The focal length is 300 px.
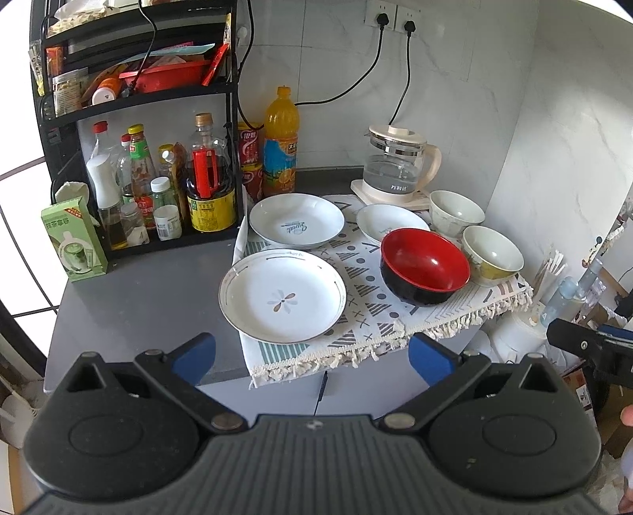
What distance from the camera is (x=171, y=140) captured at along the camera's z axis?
598 millimetres

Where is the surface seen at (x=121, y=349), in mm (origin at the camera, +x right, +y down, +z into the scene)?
(-306, 136, 381)

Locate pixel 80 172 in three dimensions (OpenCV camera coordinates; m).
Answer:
(-0.572, -0.225, 0.529)

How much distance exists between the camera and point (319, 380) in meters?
0.525

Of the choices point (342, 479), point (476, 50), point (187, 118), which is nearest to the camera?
point (342, 479)

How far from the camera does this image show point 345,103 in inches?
27.67

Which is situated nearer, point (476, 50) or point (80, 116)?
point (80, 116)

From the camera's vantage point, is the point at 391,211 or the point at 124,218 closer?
the point at 124,218

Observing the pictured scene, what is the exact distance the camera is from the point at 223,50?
0.387 m

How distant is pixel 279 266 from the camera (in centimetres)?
52.9

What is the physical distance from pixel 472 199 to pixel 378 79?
0.748 metres

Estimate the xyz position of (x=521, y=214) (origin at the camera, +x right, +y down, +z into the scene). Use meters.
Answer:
(0.917, -0.217, 1.049)

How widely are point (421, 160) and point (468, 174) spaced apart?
51.7cm

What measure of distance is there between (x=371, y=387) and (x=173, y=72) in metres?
0.754

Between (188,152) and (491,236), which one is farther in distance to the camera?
(491,236)

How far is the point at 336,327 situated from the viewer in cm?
45.1

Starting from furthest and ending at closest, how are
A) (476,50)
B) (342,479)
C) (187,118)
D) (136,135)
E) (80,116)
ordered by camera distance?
(476,50) → (187,118) → (136,135) → (80,116) → (342,479)

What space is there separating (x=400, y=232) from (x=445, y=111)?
588mm

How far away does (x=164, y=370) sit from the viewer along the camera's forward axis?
0.078 m

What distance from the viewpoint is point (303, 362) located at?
408 millimetres

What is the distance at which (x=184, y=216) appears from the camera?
1.909 feet

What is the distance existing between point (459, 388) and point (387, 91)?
2.763ft

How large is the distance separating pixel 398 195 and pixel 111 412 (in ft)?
2.428
